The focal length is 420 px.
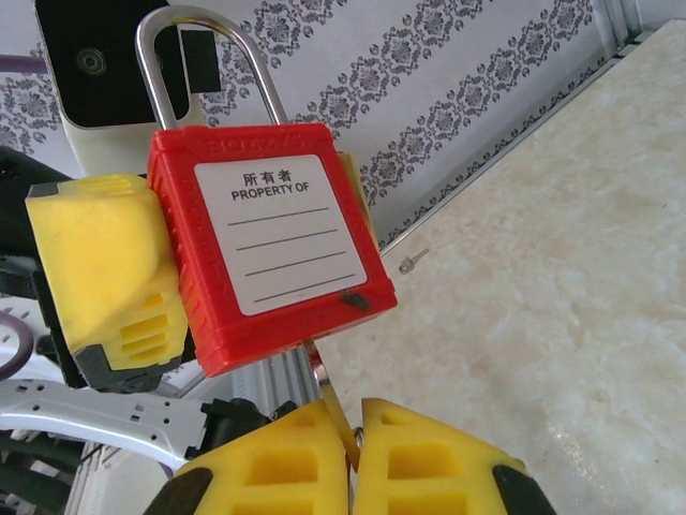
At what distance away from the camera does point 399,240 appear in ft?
2.316

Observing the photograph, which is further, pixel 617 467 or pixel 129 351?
pixel 617 467

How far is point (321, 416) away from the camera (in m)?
0.082

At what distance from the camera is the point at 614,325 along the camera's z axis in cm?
39.5

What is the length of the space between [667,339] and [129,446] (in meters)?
0.505

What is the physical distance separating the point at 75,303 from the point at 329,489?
0.063 meters

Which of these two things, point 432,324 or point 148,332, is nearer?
point 148,332

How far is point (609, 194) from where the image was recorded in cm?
48.5

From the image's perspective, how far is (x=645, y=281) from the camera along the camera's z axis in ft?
1.316

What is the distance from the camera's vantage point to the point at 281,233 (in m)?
0.081

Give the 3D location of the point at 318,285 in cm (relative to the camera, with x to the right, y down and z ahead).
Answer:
(-0.5, 0.5, 8.1)

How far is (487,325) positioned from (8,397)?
1.590ft

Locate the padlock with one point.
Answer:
[269,241]

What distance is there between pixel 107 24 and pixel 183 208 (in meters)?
0.106

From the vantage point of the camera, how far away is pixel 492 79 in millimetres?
667

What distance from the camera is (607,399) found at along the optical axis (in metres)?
0.362

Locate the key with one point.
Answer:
(334, 402)

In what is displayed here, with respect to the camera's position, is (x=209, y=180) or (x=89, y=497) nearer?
(x=209, y=180)

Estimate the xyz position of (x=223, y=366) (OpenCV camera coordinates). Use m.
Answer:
(-0.020, 0.018, 0.071)
